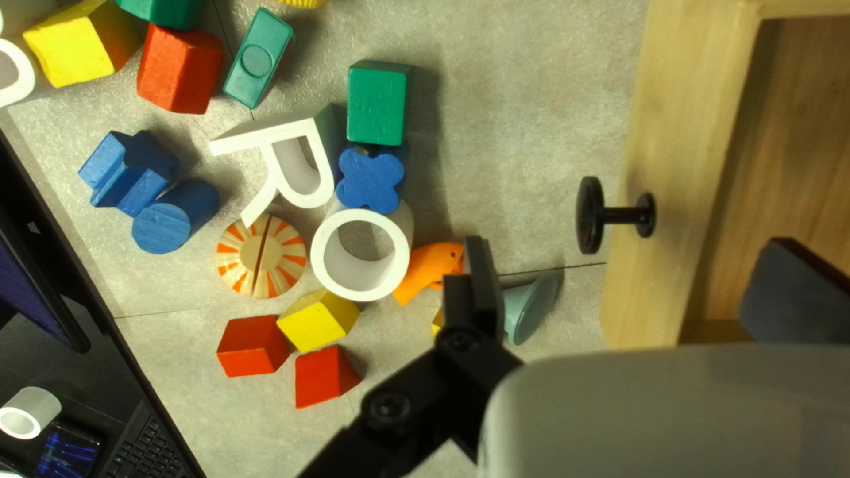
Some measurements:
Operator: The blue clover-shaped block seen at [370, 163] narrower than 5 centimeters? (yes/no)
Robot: Yes
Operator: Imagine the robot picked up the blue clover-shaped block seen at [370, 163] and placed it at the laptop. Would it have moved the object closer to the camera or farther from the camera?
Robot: Farther
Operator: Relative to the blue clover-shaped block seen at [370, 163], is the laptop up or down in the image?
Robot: Down
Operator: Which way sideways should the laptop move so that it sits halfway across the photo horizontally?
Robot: Right
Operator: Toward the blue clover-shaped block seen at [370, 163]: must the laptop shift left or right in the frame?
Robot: Right
